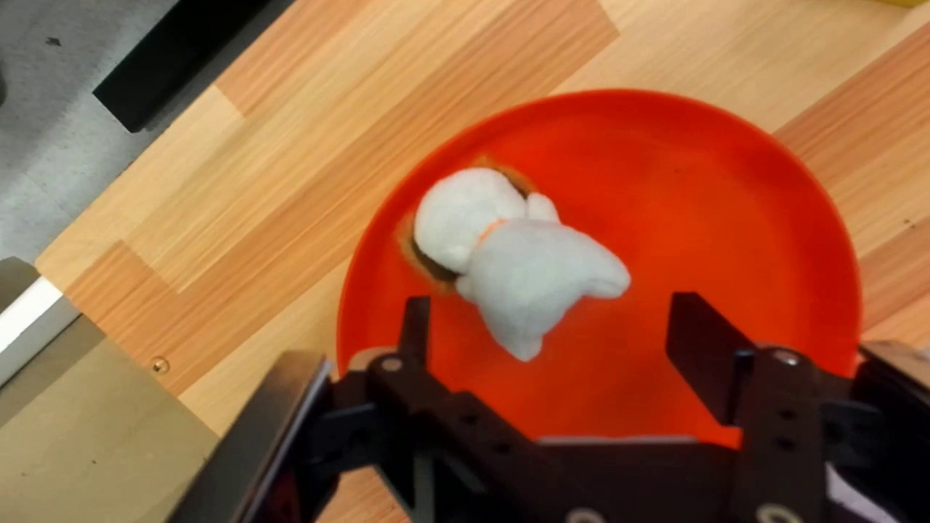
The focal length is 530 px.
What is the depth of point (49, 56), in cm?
74.0
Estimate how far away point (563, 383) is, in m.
0.22
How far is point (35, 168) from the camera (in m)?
0.79
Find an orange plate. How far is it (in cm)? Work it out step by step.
Position in the image: (666, 179)
Edges: (354, 256), (856, 273)
Size in the image = √((856 - 354)² + (273 - 256)²) = 502 px
Real size ≈ 17.1 cm
Depth = focal length · real size / size in the image = 530 · 17.1 / 502 = 18.1 cm
